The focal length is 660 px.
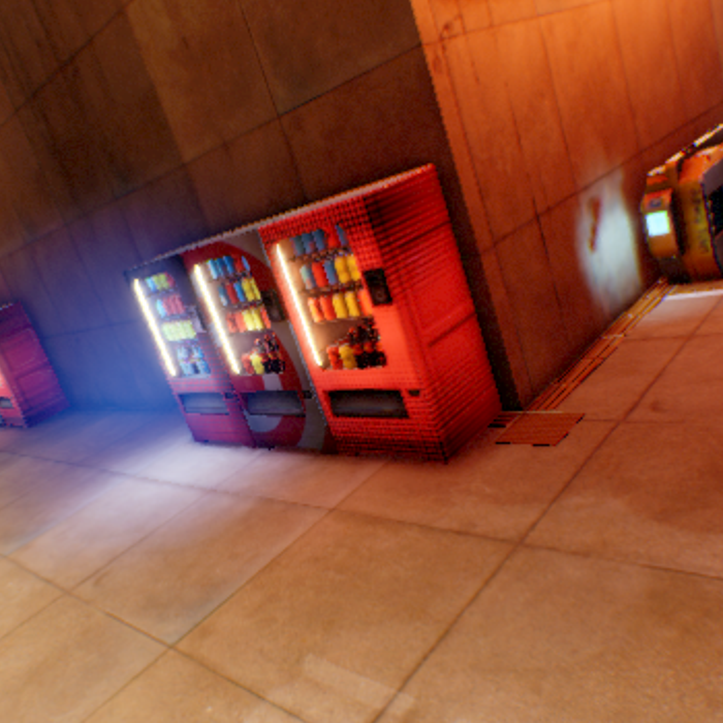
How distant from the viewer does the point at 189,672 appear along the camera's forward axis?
3.52m

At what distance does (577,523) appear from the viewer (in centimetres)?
386

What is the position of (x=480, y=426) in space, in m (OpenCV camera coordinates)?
(0.89, 0.52, 5.34)

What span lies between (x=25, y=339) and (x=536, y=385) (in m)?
8.84

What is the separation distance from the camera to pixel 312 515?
4.83 meters

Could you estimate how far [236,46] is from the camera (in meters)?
5.65

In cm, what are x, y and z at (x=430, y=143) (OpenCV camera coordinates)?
(46, -156, 495)

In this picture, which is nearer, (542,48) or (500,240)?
(500,240)

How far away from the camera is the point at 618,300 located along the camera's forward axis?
6.86 meters

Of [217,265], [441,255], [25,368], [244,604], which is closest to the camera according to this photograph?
[244,604]

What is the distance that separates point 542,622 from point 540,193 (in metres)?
3.75

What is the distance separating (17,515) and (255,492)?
3192 mm

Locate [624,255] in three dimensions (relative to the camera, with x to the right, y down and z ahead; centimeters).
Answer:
(253, -103, 700)

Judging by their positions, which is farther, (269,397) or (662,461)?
(269,397)

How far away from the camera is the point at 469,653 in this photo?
3.12 meters

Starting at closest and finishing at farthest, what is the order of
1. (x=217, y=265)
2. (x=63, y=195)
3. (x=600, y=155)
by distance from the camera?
1. (x=217, y=265)
2. (x=600, y=155)
3. (x=63, y=195)

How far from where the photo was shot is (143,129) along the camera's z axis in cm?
684

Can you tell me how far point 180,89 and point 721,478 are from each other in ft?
17.9

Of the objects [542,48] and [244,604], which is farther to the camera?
[542,48]

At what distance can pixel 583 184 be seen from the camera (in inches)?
252

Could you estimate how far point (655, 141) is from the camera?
25.2 ft

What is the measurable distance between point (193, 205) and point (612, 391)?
14.4 ft

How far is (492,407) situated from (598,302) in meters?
1.79
